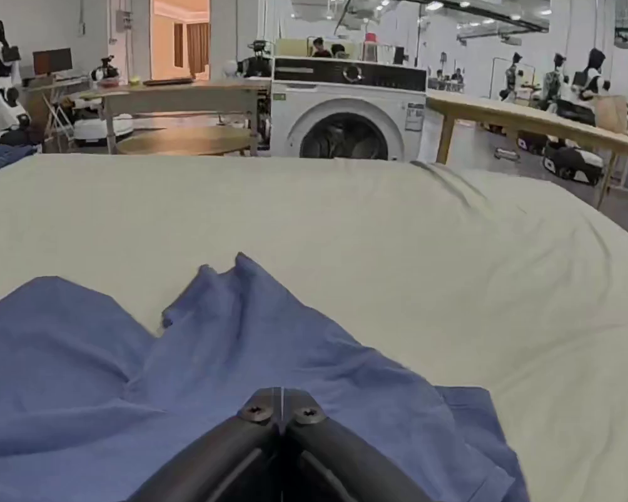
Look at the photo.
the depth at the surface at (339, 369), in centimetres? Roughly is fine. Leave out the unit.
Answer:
29
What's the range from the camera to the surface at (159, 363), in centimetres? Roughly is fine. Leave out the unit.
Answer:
27
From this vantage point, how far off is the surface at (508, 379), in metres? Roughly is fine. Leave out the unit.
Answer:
0.29
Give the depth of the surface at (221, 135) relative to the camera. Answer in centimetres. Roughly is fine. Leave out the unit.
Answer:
177
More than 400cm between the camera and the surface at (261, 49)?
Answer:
No.
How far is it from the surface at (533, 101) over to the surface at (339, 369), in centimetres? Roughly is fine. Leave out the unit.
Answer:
668
